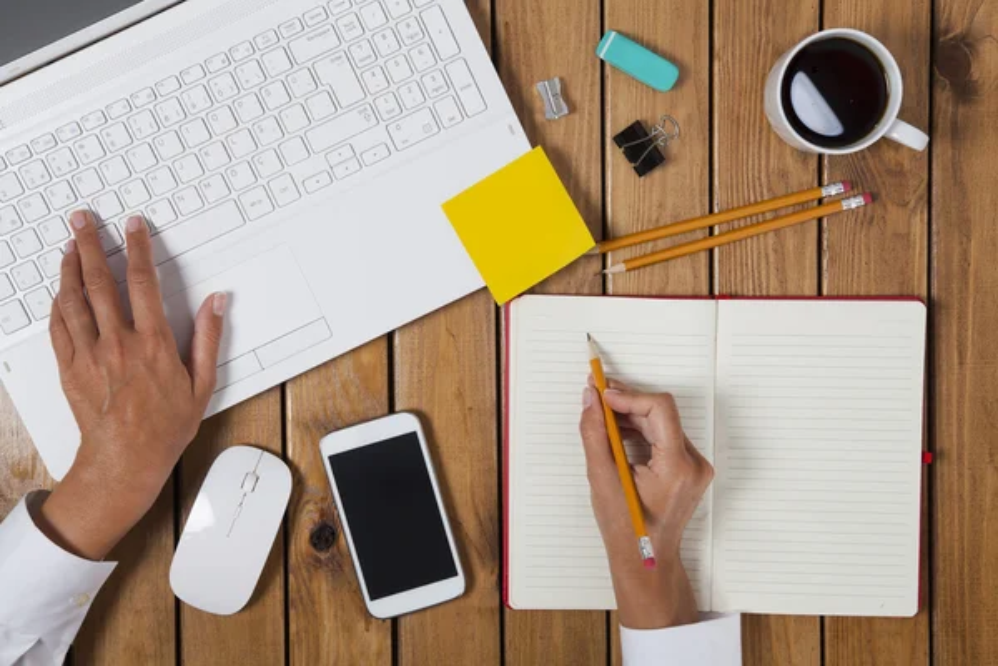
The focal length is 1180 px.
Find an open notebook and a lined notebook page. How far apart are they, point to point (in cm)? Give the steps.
Open notebook: at (759, 437), depth ~ 81.0 cm
Lined notebook page: at (819, 455), depth ~ 81.1 cm
Difference across the image ~ 4.3 cm
Depth difference = 81.1 - 81.0 = 0.1 cm
Distance = sqrt(difference across the image**2 + depth difference**2) = sqrt(4.3**2 + 0.1**2) = 4.3 cm
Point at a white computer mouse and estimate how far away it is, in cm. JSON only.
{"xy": [230, 530], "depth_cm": 80.1}
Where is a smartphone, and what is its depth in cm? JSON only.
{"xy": [393, 515], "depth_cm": 80.6}
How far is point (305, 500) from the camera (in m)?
0.81
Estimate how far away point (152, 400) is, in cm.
76.7
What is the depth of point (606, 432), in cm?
78.3
